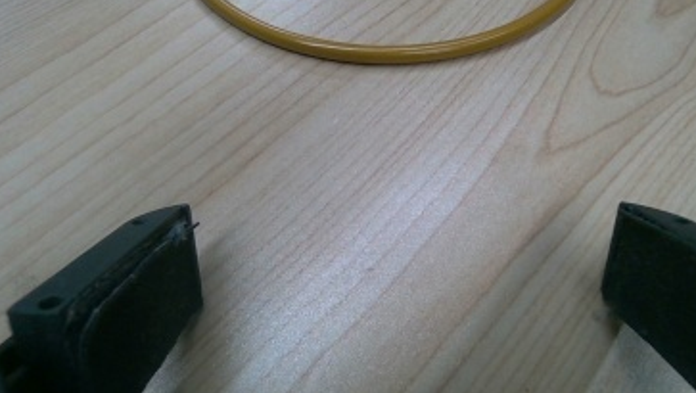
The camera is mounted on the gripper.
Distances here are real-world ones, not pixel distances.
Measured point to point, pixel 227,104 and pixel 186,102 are 0.012 m apart.
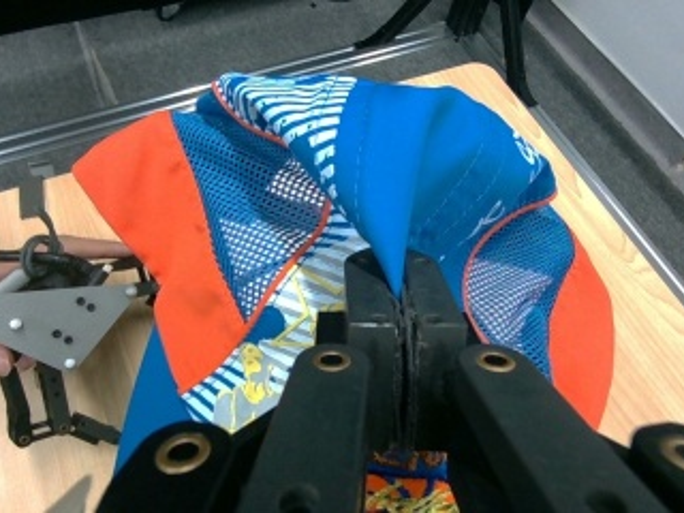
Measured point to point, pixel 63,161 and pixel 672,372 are 1.305 m apart.
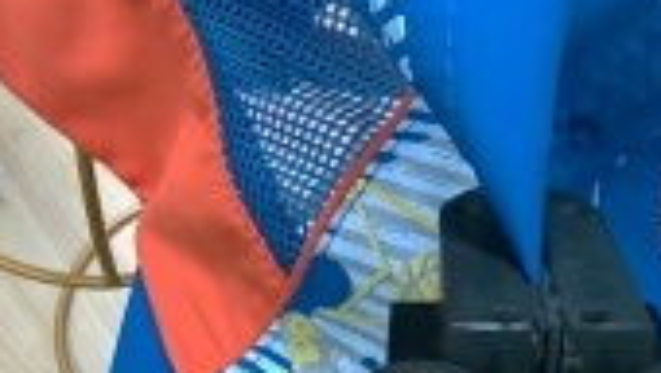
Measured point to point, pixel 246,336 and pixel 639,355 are 0.079 m apart.
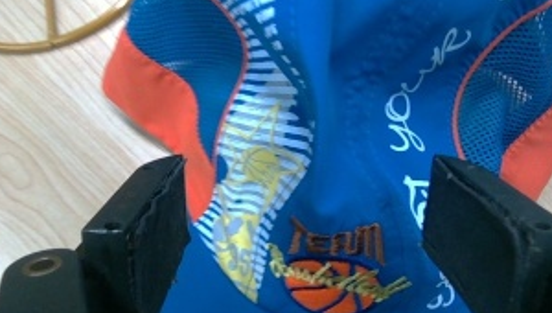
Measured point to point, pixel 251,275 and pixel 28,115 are 0.157 m apart.
